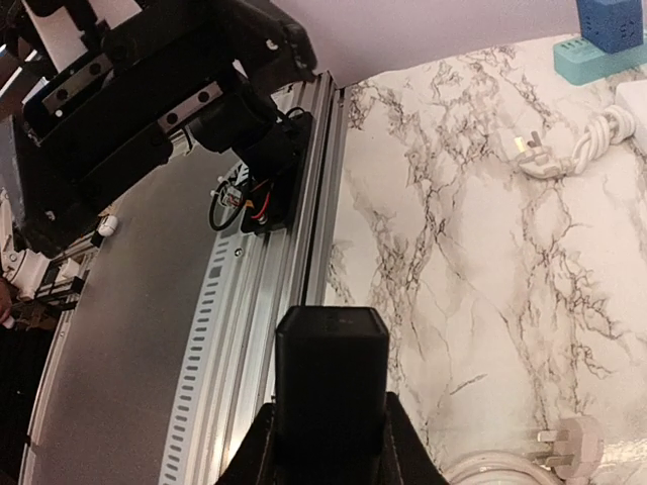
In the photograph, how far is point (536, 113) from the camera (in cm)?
29.4

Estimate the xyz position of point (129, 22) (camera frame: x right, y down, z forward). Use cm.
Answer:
(-8.0, -9.4, 11.6)

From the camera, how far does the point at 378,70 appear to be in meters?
0.515

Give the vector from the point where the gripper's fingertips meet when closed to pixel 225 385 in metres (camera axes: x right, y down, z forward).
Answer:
(-0.085, 0.085, 0.208)

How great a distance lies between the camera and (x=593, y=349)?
17.2 centimetres

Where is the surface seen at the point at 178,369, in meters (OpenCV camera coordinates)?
(-0.149, 0.141, 0.343)

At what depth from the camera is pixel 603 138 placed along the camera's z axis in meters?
0.216

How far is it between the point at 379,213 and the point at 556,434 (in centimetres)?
24.0

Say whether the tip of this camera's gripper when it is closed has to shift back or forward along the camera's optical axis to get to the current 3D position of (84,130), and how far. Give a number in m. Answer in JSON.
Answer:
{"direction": "forward", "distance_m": 0.038}

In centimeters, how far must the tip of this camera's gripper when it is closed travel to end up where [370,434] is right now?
2.6

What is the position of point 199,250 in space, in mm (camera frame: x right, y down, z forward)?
(-151, 13, 438)

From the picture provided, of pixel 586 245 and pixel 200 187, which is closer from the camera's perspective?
pixel 586 245

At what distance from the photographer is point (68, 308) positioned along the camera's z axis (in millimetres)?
581

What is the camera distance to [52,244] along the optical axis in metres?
0.083

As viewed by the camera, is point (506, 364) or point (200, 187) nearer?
point (506, 364)

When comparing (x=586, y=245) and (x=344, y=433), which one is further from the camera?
(x=586, y=245)

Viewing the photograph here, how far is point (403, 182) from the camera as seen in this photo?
1.089 ft

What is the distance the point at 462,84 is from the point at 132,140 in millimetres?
376

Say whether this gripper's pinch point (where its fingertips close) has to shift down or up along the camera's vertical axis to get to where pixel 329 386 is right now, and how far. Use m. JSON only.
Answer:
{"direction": "up", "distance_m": 0.020}

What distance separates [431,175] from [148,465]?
42.0 centimetres

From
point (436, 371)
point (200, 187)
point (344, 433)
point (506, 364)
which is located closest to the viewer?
point (344, 433)

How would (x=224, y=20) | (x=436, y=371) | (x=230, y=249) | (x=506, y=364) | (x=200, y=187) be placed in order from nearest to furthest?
(x=224, y=20)
(x=506, y=364)
(x=436, y=371)
(x=230, y=249)
(x=200, y=187)

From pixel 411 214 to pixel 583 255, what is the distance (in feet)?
0.508

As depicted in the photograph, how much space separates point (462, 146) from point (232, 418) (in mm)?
340

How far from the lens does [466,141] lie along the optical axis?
32.1 cm

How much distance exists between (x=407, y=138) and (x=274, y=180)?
16.3 centimetres

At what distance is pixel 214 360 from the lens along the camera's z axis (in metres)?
0.325
